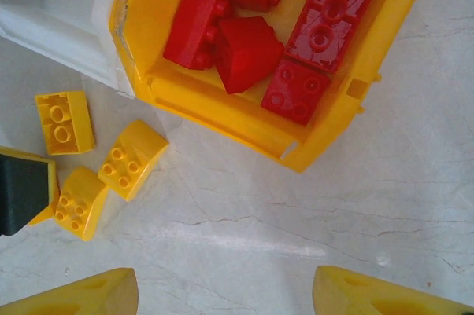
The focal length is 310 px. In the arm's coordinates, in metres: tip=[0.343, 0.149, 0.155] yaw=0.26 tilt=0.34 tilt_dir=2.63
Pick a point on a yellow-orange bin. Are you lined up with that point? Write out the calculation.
Yellow-orange bin: at (231, 119)
Spot straight below the gripper: (270, 172)
Error right in the picture: about -0.020 m
Error up in the picture: about 0.042 m
Picture right, in the arm's axes = (cos(yaw), sin(yaw)) = (cos(0.26), sin(0.26)) = (0.966, 0.257)
Picture up, in the arm's axes = (-sin(yaw), cos(yaw)) = (-0.257, 0.966)
Move = error right * picture right + error up * picture up = -0.020 * (0.966, 0.257) + 0.042 * (-0.257, 0.966) = (-0.030, 0.035) m
New position = tip + move = (0.343, 0.149) + (-0.030, 0.035) = (0.313, 0.184) m
Length of the move = sqrt((-0.030)^2 + 0.035^2) = 0.046 m
Lined up (within 0.02 m)? 0.046 >= 0.02, so no
